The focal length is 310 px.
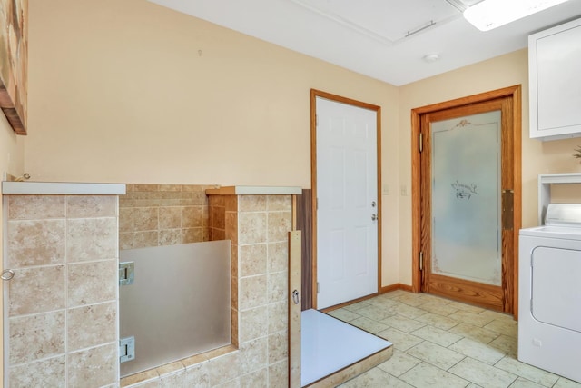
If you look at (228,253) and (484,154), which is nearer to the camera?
(228,253)

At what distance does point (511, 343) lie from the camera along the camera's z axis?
2.40 m

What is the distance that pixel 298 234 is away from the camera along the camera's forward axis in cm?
164

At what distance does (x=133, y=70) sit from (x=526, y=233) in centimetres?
289

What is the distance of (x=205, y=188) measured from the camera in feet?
7.45

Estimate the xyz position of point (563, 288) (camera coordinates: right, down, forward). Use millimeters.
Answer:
(1735, 600, 1997)

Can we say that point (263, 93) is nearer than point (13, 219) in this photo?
No

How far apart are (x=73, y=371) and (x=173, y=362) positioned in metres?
0.40

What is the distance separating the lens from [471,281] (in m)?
3.27

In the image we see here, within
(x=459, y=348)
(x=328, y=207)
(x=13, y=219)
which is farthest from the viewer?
(x=328, y=207)

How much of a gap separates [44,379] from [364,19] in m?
2.73

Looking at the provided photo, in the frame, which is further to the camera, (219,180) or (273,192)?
(219,180)

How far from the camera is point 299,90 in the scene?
2.96m

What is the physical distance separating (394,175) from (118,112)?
9.73ft

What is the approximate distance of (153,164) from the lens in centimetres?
216

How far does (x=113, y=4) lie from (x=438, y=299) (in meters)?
3.92

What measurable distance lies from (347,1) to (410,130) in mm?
1951

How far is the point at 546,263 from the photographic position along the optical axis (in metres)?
2.06

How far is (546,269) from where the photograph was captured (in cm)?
207

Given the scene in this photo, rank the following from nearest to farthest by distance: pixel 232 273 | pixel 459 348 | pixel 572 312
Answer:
1. pixel 232 273
2. pixel 572 312
3. pixel 459 348

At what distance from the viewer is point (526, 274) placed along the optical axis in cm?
215

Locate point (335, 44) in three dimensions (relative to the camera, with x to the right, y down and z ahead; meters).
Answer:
(0.40, -1.32, 2.77)

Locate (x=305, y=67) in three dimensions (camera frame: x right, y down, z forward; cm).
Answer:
(14, -121, 300)
